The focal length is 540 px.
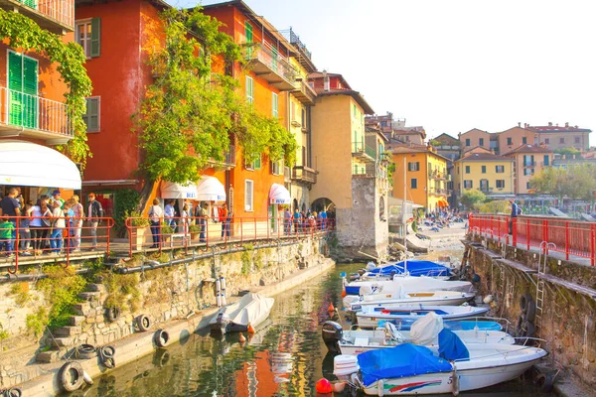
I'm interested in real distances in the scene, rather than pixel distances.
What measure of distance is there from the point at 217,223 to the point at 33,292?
14877 mm

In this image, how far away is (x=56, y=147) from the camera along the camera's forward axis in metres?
19.0

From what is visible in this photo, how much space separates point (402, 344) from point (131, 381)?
7.14 metres

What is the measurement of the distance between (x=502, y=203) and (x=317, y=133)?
42985 mm

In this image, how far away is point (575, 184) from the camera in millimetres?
74000

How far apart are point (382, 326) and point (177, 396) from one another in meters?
7.03

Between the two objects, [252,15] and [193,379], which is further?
[252,15]

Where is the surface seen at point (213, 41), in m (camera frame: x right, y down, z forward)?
(-4.23, -7.85, 26.89)

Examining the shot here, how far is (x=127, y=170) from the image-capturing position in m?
23.6

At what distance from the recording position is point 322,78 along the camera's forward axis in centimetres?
5284

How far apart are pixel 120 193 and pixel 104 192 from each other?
3.60 ft

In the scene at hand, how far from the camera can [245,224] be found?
106 ft

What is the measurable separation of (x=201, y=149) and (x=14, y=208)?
975 centimetres

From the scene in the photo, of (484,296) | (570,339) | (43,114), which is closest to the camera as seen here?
(570,339)

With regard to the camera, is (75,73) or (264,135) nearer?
(75,73)

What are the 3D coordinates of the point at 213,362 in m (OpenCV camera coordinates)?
(-2.54, 4.92, 16.14)

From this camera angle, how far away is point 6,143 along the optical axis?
50.1 ft

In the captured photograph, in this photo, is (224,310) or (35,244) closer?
(35,244)

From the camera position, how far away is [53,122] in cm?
1814

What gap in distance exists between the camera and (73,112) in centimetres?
1852

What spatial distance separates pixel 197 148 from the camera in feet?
77.6

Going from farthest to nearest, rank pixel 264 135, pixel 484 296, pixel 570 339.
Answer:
1. pixel 264 135
2. pixel 484 296
3. pixel 570 339

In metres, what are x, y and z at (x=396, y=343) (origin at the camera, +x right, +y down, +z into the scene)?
(2.87, 4.22, 15.65)
